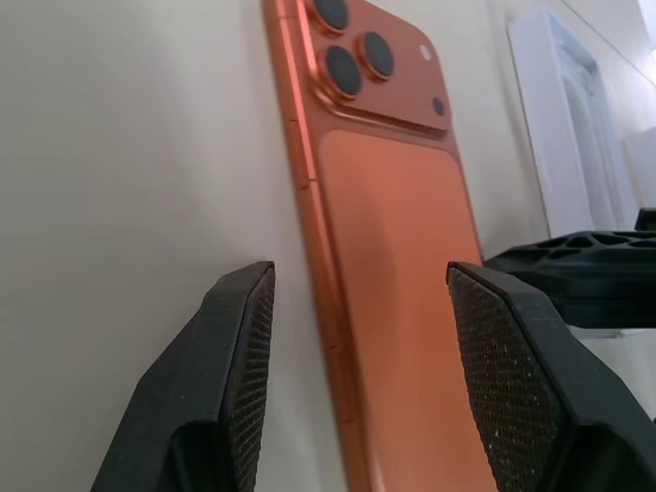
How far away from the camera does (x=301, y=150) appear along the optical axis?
4.51 inches

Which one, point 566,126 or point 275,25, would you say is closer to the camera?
point 275,25

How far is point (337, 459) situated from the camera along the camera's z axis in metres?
0.111

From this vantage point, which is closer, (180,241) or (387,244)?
(180,241)

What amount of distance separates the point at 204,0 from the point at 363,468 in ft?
0.383

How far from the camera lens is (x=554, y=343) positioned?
67mm

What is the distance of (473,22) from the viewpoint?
9.45 inches

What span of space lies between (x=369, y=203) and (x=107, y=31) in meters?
0.075

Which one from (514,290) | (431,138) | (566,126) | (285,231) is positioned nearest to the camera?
(514,290)

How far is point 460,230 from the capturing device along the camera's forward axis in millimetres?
165

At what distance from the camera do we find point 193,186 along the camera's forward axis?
0.099 m

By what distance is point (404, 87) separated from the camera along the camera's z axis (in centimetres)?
15.2

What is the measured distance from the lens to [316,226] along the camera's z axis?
0.112m

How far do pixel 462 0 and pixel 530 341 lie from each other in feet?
0.720

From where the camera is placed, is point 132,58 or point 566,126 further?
point 566,126

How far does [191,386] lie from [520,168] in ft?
0.714

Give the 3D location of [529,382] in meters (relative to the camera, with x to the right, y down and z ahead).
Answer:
(0.028, 0.019, 0.066)

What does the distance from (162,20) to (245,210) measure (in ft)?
0.150

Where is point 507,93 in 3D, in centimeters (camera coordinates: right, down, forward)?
(9.4, -8.0, 24.6)

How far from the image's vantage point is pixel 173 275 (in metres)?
0.090

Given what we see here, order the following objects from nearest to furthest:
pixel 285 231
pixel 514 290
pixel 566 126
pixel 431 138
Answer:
pixel 514 290, pixel 285 231, pixel 431 138, pixel 566 126

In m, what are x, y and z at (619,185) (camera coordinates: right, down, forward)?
(0.193, -0.040, 0.310)

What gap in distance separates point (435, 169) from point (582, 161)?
0.567 feet
